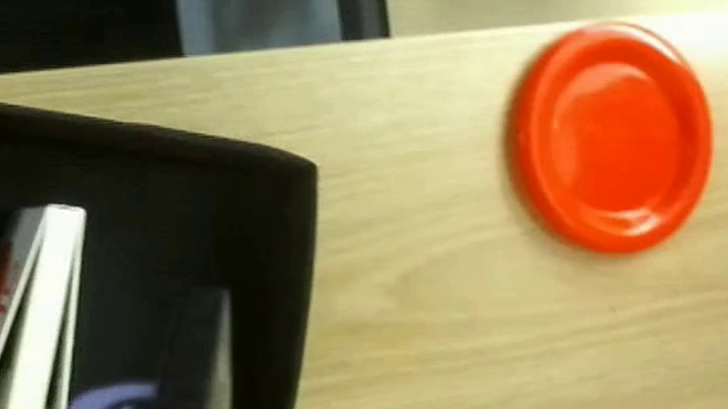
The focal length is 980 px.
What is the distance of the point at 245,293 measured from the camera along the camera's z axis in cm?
46.8

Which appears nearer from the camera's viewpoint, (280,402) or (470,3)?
(280,402)

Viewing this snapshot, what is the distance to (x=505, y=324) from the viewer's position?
538 mm

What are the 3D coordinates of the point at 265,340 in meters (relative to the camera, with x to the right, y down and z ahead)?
(-0.045, 0.062, 0.448)

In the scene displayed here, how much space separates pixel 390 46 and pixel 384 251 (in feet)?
0.352

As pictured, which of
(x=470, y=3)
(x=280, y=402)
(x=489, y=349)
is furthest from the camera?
(x=470, y=3)

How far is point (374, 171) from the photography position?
1.666ft

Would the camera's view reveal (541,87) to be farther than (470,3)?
No

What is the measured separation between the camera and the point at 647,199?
1.873 feet

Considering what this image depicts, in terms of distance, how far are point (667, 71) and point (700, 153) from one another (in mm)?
51

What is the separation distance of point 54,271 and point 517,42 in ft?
0.984

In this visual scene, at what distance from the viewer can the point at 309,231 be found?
1.397 ft

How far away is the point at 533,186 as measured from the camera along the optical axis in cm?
53.6

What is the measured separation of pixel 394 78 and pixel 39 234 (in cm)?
22.9

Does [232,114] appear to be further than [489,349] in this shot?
No

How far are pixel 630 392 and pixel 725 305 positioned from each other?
0.085 meters

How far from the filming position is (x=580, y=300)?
55.9cm

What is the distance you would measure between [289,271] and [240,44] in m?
0.634

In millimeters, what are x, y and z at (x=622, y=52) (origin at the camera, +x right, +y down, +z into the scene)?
(145, -86, 562)

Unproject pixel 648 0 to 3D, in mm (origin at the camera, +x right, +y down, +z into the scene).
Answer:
(245, -177, 863)

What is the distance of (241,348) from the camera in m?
0.463

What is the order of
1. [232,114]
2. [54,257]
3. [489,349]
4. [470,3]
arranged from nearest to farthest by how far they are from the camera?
[54,257], [232,114], [489,349], [470,3]

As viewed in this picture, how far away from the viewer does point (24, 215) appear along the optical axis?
382 millimetres
